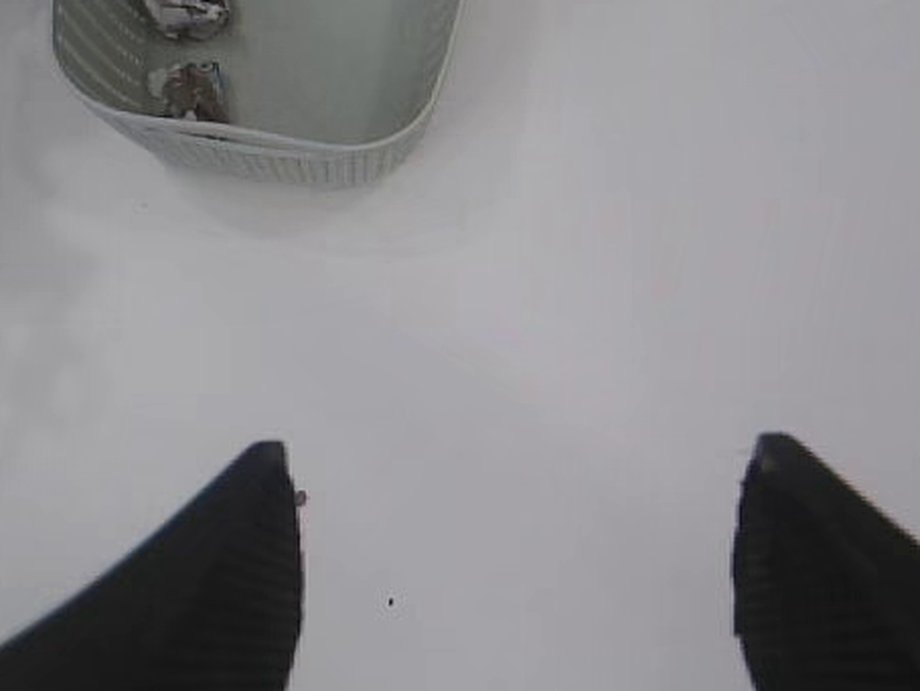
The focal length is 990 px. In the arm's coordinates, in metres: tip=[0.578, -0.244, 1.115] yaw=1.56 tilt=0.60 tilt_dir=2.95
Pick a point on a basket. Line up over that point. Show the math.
Basket: pixel (238, 159)
Spot straight below the gripper: (413, 433)
Offset right in the picture ≈ -0.073 m
Offset up in the picture ≈ 0.111 m
Picture right, in the arm's axes = (cos(yaw), sin(yaw)) = (cos(1.56), sin(1.56)) = (0.011, 1.000)
Picture up, in the arm's axes = (-sin(yaw), cos(yaw)) = (-1.000, 0.011)
Move = offset right · picture right + offset up · picture up = -0.073 · (0.011, 1.000) + 0.111 · (-1.000, 0.011) = (-0.112, -0.072) m
New position = tip + move = (0.578, -0.244) + (-0.112, -0.072) = (0.466, -0.316) m
Distance to move = √((-0.112)² + (-0.072)²) = 0.133 m
Already lined up (within 0.02 m)? 0.133 ≥ 0.02, so no
